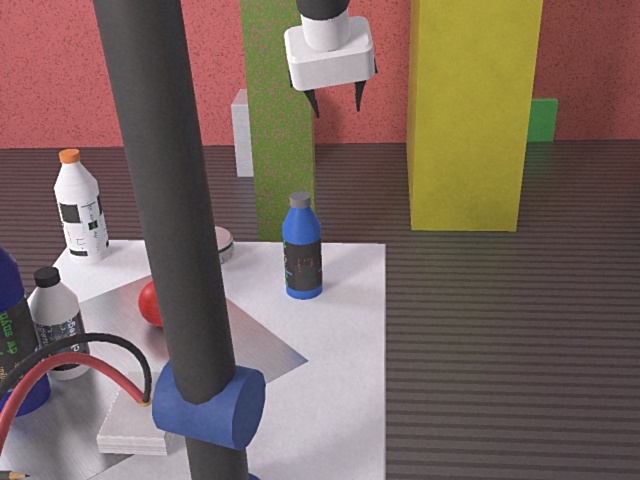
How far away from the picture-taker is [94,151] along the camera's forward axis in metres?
3.525

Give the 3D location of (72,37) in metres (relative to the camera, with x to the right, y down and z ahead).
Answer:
(-1.116, -0.913, 3.316)

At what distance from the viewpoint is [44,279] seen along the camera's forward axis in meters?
0.898

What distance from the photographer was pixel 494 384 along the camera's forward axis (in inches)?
78.46

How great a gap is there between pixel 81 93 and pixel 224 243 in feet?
8.357

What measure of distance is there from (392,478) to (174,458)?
39.18 inches

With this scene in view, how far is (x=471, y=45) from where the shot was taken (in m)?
2.398

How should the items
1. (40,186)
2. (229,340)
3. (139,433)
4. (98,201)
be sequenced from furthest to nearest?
(40,186) → (98,201) → (139,433) → (229,340)

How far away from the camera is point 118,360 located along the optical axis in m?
0.989

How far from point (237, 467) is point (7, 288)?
13.69 inches

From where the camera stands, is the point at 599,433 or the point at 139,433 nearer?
the point at 139,433

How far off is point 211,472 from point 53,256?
2174 mm

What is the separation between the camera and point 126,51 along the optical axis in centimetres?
46.3

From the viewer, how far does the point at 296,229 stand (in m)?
1.049

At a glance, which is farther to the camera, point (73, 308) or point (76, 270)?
point (76, 270)

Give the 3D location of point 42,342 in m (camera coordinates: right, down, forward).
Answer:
(-0.352, 0.130, 0.932)

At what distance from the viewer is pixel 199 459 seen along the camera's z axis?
0.669 meters

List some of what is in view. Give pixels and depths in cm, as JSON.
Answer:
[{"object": "bottle", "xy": [57, 319], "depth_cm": 91.2}]
